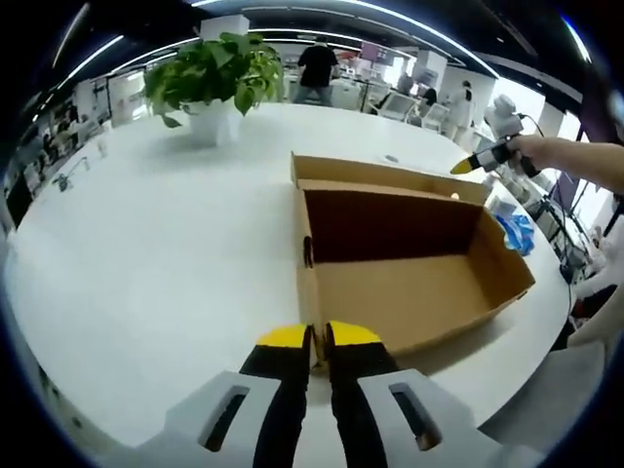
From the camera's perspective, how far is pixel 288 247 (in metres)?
0.257

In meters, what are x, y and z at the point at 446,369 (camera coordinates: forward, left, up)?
(0.161, -0.143, -0.155)

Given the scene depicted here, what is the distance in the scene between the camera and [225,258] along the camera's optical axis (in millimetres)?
230

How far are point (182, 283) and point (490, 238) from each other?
0.428m

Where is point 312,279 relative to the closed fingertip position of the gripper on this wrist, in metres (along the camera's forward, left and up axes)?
(0.004, 0.002, 0.021)

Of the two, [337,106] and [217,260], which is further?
[337,106]

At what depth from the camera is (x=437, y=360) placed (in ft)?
0.557

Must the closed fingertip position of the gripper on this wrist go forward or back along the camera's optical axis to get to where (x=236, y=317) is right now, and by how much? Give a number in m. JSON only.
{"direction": "forward", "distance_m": 0.059}

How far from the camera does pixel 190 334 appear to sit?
0.158 m

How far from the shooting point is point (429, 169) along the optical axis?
0.533 meters

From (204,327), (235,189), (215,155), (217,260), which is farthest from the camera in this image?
(215,155)

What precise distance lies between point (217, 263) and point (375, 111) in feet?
8.857

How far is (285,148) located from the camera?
46.5cm

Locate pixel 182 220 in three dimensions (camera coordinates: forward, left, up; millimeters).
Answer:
(260, 205, 17)

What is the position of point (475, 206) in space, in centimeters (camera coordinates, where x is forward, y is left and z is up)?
(24.6, -23.6, 3.9)

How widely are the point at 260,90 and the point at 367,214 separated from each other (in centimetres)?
38.9

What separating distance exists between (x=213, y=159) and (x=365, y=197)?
36.4 centimetres

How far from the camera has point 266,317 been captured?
7.48 inches

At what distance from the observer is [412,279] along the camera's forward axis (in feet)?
0.770

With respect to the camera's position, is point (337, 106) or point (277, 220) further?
point (337, 106)

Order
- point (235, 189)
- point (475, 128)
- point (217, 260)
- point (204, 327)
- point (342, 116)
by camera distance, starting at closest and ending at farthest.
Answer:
point (204, 327) → point (217, 260) → point (235, 189) → point (342, 116) → point (475, 128)

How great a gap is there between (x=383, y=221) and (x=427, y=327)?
13.2 centimetres

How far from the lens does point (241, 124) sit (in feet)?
1.896

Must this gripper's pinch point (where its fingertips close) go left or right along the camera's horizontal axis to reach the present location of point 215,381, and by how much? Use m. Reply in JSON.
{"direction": "left", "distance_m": 0.033}

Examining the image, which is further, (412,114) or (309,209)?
(412,114)

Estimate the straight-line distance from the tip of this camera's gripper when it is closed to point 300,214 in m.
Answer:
0.081

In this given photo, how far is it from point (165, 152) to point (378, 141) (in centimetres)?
64.6
